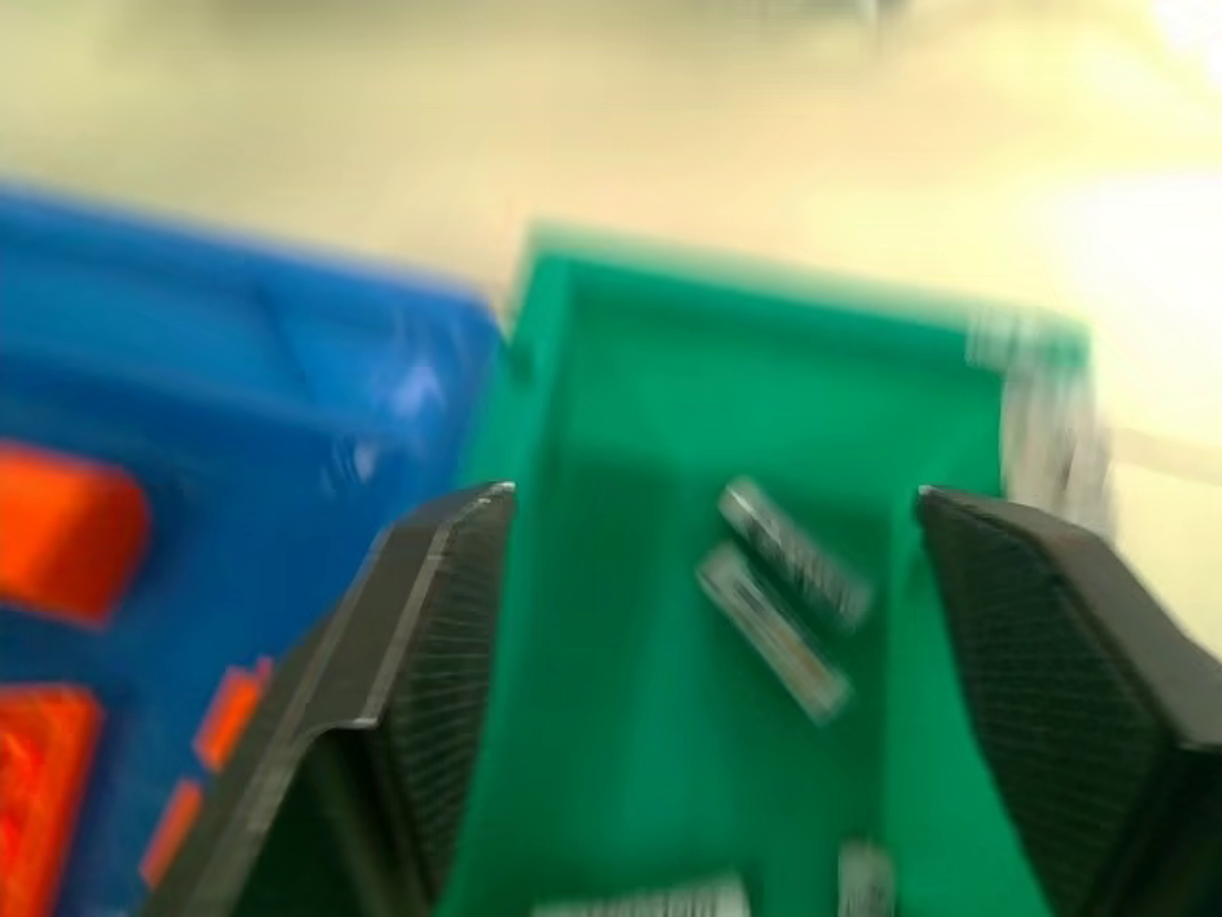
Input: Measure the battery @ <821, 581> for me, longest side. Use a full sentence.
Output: The actual length of the battery @ <821, 581> is close to 2.0 inches.
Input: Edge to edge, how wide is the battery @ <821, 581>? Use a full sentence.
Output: From the image, the width of the battery @ <821, 581> is estimated at 0.6 inches.
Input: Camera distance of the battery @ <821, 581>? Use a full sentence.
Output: The camera is separated from the battery @ <821, 581> by 8.0 inches.
